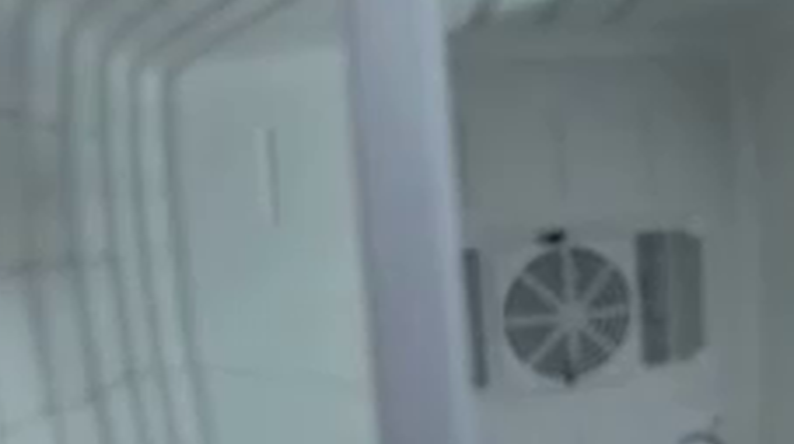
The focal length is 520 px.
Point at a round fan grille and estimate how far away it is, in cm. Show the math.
Position in the image: (568, 312)
Edge pixels: (532, 365), (604, 257)
Apparent size = √((604 - 532)² + (365 - 257)²) = 130 px
Real size ≈ 7.9 cm
Distance = focal length × real size / apparent size = 520 × 7.9 / 130 = 31.6 cm
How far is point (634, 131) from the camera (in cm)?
31.7
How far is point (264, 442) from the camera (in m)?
0.296
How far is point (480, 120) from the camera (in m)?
0.307
